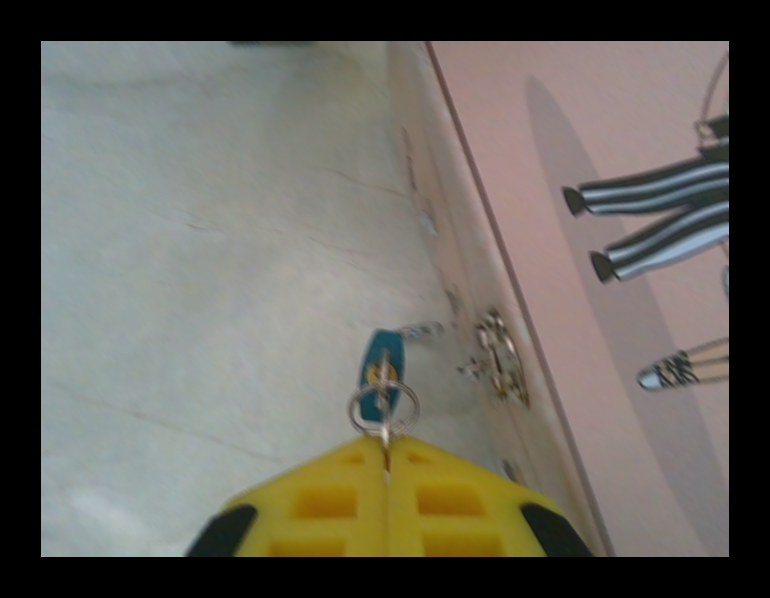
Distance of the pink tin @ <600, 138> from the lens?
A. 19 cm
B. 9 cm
B
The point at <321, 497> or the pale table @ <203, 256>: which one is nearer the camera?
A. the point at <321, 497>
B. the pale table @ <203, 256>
A
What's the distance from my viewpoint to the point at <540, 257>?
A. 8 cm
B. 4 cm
A
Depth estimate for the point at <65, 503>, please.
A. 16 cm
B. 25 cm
A
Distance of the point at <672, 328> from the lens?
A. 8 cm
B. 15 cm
A
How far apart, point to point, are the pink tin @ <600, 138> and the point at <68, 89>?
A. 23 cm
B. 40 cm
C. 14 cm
A
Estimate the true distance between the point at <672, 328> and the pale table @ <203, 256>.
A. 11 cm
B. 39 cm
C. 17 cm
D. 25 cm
C
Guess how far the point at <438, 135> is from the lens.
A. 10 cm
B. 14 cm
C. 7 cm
A
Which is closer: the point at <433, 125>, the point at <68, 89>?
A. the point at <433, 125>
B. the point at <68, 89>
A
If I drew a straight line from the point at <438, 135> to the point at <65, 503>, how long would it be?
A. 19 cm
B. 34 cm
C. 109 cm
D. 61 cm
A
